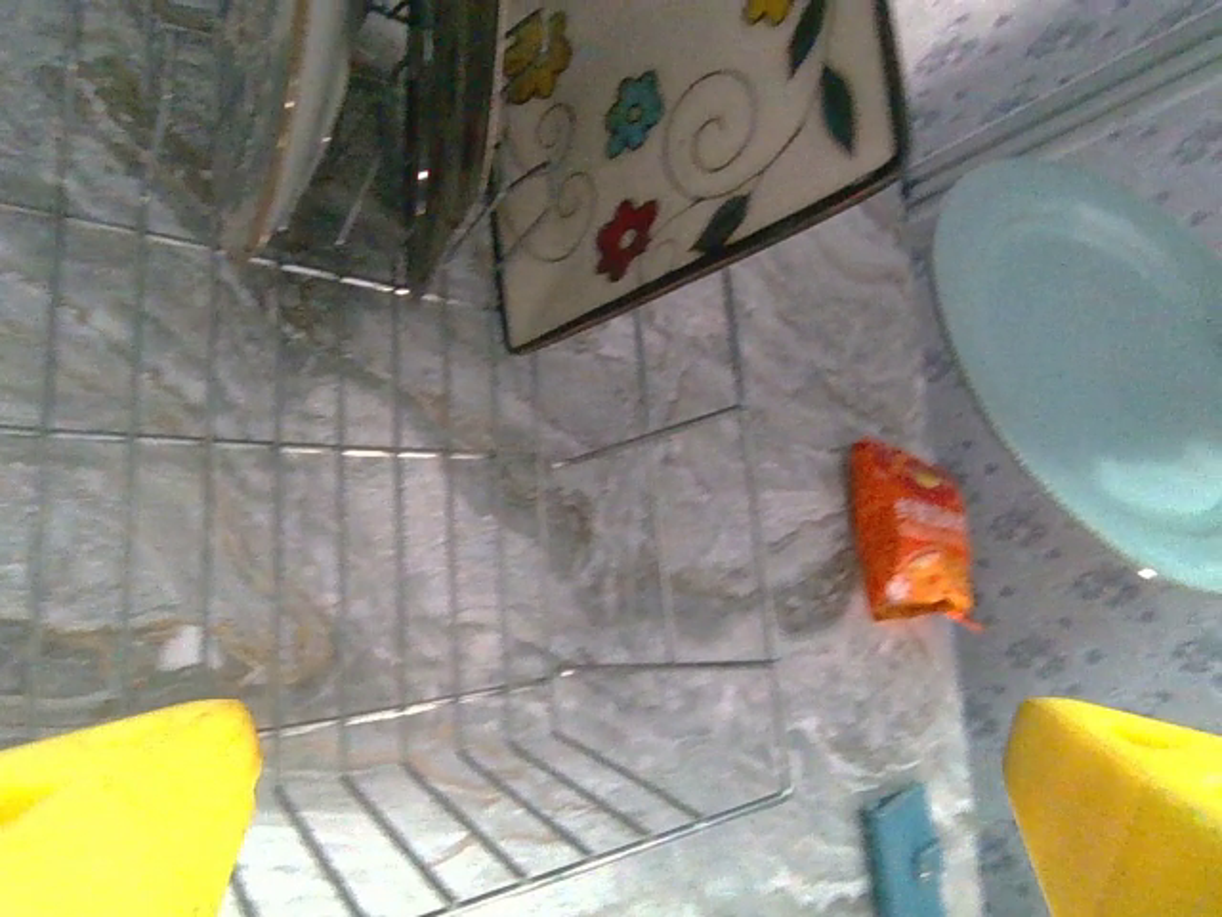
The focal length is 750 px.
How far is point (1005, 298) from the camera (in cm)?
33.4
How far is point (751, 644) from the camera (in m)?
0.49
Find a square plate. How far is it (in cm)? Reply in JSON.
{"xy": [688, 134], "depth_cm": 30.8}
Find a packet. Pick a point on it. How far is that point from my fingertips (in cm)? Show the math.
Where the fingertips would meet: at (630, 741), depth ~ 9.3 cm
Packet: at (909, 554), depth ~ 54.9 cm
Forward = object depth - fingertip depth = 54.9 - 9.3 = 45.6 cm
Right of the fingertips ~ 21.1 cm
Down from the fingertips ~ 3.5 cm
Distance = sqrt(forward**2 + right**2 + down**2) = sqrt(45.6**2 + 21.1**2 + 3.5**2) = 50.4 cm
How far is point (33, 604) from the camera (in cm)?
26.5
